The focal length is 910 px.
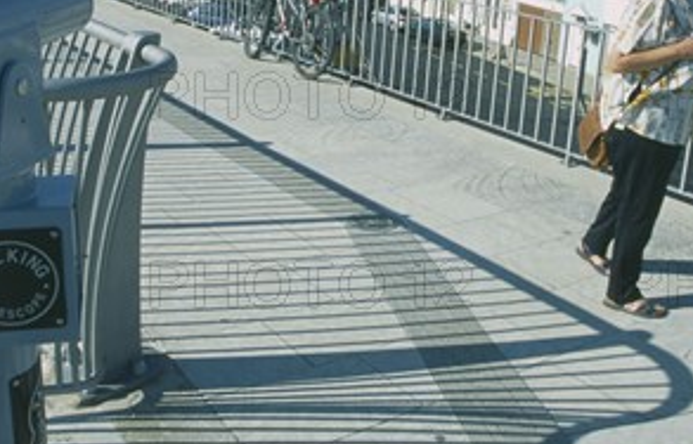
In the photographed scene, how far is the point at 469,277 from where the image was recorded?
476cm

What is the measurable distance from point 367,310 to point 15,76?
2929mm

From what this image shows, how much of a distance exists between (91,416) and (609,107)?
2711mm

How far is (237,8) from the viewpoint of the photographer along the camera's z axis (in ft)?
37.6

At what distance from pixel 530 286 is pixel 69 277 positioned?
11.0 feet

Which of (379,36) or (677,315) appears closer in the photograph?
(677,315)

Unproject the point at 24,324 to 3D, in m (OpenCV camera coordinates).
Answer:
(-0.58, 0.18, 1.67)

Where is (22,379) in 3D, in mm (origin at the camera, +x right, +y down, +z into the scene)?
(-625, 301, 1811)

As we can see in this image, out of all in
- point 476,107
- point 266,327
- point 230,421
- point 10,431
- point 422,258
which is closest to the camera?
point 10,431

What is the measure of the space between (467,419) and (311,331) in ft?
3.01

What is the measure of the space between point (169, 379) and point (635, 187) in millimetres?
2303

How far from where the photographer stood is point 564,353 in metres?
4.02

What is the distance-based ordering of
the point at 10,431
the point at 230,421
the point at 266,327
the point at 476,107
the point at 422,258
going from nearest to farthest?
the point at 10,431 < the point at 230,421 < the point at 266,327 < the point at 422,258 < the point at 476,107

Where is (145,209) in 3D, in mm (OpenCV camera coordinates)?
(-1216, -85, 5561)

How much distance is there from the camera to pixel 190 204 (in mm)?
5722

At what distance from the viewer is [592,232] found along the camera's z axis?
4.90m

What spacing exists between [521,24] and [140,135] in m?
5.19

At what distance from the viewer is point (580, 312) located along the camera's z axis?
14.4 feet

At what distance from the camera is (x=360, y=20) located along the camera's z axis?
9.05 m

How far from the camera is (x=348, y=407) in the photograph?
11.6ft

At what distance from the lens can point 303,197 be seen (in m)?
5.95

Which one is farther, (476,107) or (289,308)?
(476,107)

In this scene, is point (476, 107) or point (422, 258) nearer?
point (422, 258)
